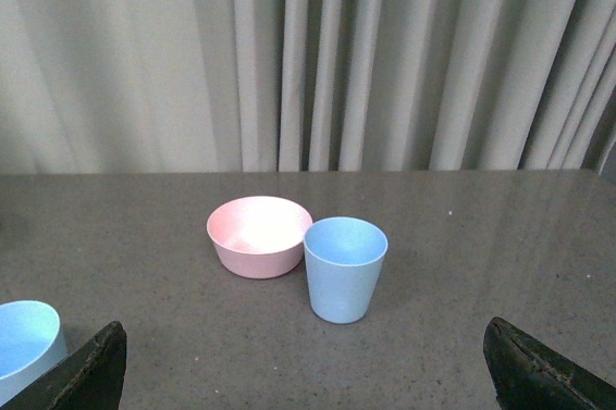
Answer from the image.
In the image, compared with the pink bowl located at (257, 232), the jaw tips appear lower.
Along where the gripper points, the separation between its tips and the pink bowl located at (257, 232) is 40 centimeters.
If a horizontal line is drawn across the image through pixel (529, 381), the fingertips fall above it.
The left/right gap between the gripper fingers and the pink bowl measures 2 centimeters to the left.
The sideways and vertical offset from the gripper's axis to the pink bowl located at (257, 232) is 2 centimeters to the left and 20 centimeters down.
